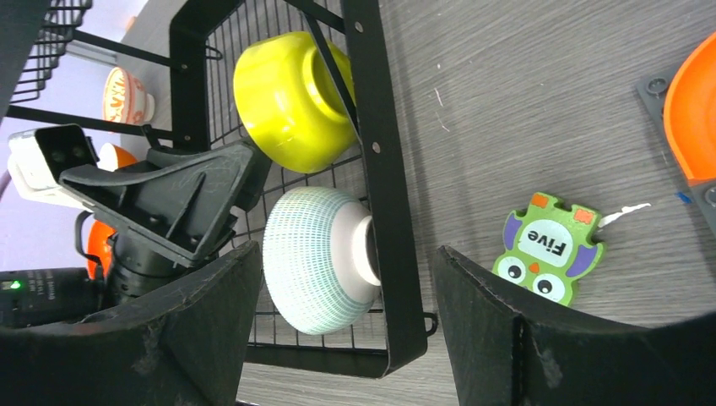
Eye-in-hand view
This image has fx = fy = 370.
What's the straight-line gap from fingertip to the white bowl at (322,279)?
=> 81 mm.
